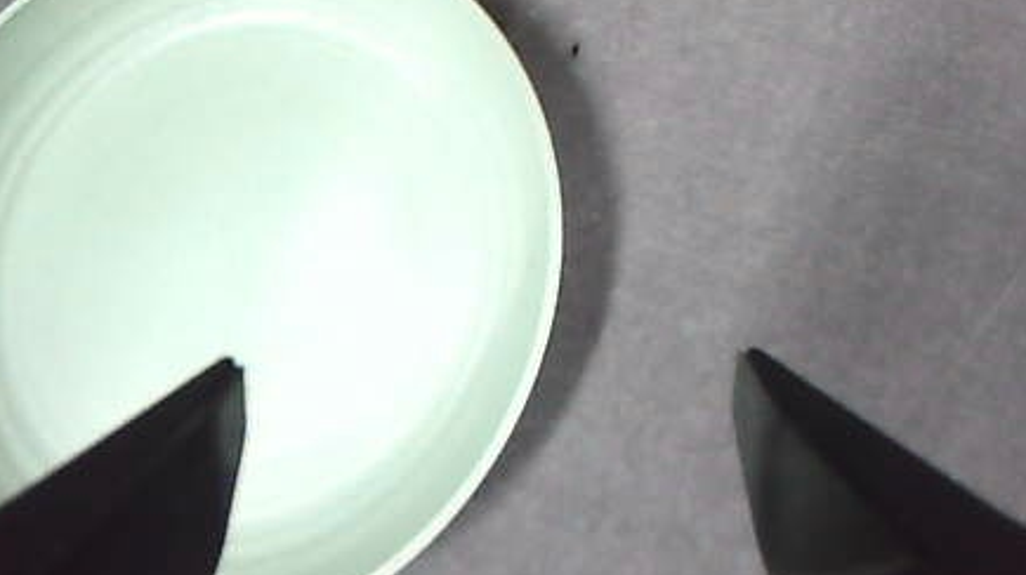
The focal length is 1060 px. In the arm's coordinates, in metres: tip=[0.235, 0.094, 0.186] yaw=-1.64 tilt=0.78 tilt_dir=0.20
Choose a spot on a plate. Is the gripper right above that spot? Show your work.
Plate: at (246, 137)
Spot straight below the gripper: (645, 483)
Offset right in the image ≈ -0.114 m
Offset up in the image ≈ 0.097 m
Image right, in the arm's axes = (cos(yaw), sin(yaw)) = (cos(-1.64), sin(-1.64)) = (-0.069, -0.998)
Image up, in the arm's axes = (-sin(yaw), cos(yaw)) = (0.998, -0.069)
Move = offset right * image right + offset up * image up = -0.114 * (-0.069, -0.998) + 0.097 * (0.998, -0.069) = (0.105, 0.107) m
Target = tip + move = (0.235, 0.094) + (0.105, 0.107) = (0.340, 0.201) m
Distance to move = sqrt(0.105^2 + 0.107^2) = 0.150 m
Lined up (within 0.02 m)? 0.150 >= 0.02, so no
